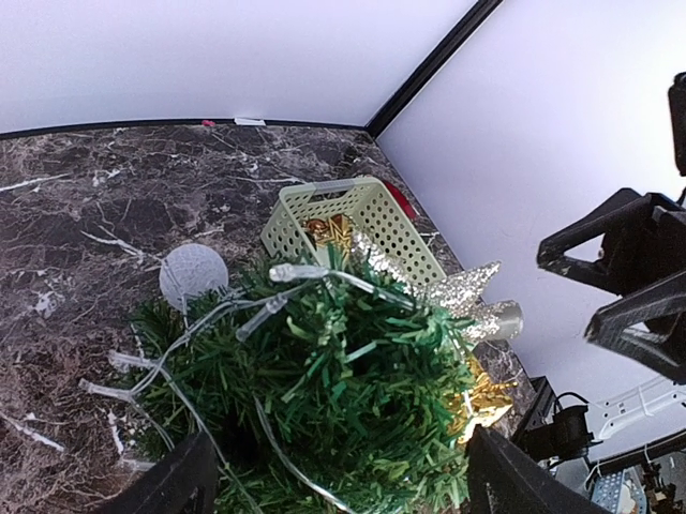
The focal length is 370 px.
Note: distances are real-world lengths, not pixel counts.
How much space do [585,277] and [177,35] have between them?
52.4 centimetres

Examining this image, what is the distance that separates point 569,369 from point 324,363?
790 millimetres

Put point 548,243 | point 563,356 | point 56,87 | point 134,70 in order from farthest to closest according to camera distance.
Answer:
point 563,356 → point 134,70 → point 56,87 → point 548,243

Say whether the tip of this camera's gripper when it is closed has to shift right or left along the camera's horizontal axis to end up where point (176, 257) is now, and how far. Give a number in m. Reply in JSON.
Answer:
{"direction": "left", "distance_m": 0.113}

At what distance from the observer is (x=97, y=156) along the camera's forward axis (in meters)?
0.398

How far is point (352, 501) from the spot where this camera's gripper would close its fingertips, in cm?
4.3

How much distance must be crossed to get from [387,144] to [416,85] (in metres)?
0.174

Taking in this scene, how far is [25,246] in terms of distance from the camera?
0.292 meters

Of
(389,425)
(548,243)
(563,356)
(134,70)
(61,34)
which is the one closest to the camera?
(389,425)

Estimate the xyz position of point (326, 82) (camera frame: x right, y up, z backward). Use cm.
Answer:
(-1.4, 34.0, -65.9)

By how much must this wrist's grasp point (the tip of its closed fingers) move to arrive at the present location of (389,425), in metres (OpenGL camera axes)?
(0.017, -0.003, -0.023)

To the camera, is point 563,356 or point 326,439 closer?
point 326,439

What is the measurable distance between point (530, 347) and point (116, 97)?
36.11 inches

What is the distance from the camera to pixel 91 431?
253 millimetres

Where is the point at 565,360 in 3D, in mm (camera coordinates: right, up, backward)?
(506, -222, -673)

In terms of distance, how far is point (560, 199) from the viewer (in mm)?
632

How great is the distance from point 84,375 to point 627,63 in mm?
933

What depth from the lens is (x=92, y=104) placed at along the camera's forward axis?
16.07 inches

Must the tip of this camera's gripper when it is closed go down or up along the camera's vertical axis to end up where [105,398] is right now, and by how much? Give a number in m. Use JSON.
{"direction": "down", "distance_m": 0.075}

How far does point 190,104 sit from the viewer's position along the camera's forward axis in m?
0.526

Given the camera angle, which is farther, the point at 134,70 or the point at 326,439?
the point at 134,70

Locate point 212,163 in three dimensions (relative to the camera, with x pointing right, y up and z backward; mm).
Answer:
(-177, 139, -507)

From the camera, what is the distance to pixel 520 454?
71mm

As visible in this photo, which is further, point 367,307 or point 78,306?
point 78,306

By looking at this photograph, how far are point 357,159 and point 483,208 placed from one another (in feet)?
0.971

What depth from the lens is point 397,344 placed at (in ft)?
0.375

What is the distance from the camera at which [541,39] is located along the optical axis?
57.1 cm
